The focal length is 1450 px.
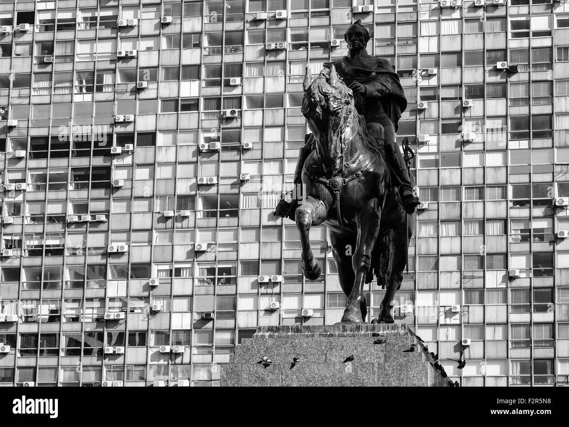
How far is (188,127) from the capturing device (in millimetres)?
70991

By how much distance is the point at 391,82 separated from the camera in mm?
26441

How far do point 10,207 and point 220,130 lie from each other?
1164 centimetres

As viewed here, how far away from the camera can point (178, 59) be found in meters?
71.9

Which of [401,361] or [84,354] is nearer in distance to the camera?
[401,361]

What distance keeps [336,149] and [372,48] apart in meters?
46.9

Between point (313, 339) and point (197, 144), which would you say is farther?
point (197, 144)

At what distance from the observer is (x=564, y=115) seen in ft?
226

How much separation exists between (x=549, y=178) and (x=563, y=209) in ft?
5.28

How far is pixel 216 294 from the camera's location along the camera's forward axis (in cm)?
6849

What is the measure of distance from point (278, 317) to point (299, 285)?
1.82 m

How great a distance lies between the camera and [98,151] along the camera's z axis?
72.4m

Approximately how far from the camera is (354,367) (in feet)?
72.7

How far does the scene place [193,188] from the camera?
70.3 metres

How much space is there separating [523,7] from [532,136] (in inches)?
258

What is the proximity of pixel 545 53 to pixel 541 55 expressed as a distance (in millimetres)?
288

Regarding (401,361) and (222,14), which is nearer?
(401,361)

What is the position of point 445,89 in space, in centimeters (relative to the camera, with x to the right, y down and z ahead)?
(777, -600, 6989)

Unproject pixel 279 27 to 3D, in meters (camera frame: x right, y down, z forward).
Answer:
(-0.23, -9.18, 71.50)

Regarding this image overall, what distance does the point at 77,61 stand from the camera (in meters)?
73.8

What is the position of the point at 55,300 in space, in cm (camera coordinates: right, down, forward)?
(-1121, 425, 7092)
